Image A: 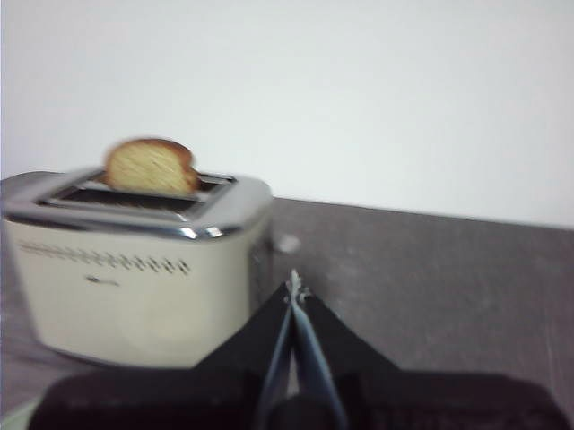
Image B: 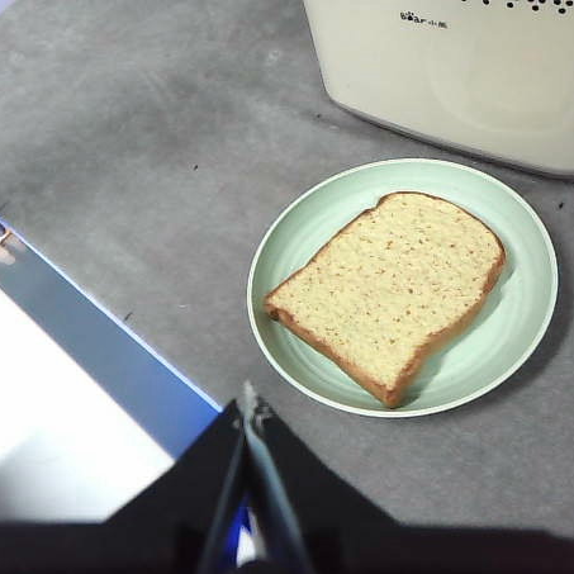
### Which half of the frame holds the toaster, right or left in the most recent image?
right

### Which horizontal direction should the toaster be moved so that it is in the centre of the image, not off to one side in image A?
right

